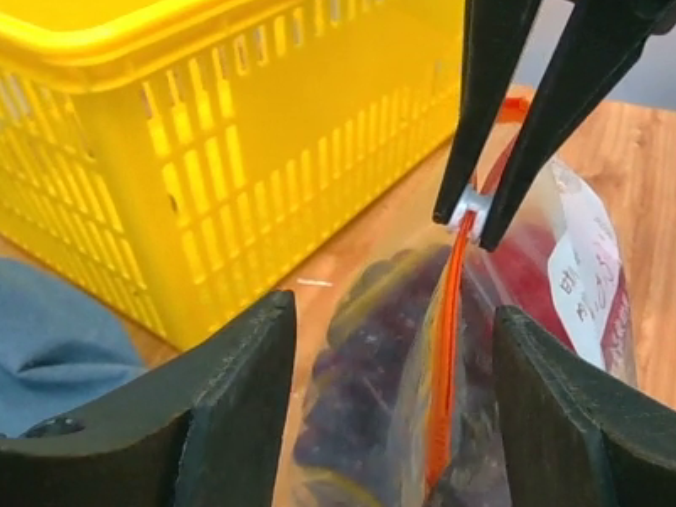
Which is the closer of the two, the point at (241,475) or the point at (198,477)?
point at (198,477)
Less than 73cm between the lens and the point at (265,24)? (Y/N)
Y.
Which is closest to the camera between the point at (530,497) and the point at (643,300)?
point at (530,497)
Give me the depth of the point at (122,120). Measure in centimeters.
30.4
